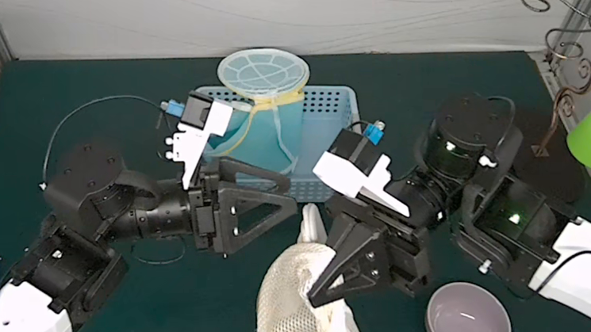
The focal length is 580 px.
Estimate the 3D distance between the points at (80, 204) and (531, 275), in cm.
38.7
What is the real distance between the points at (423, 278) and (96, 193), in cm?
28.8
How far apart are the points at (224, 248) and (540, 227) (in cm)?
28.1
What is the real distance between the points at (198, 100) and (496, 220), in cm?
29.5
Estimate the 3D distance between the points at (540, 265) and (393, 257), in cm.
11.9
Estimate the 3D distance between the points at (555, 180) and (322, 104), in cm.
43.3
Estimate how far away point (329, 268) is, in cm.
48.9
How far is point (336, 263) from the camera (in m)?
0.486
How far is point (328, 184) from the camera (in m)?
0.487
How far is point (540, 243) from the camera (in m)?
0.492
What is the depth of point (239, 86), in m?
1.059
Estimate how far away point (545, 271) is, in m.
0.480
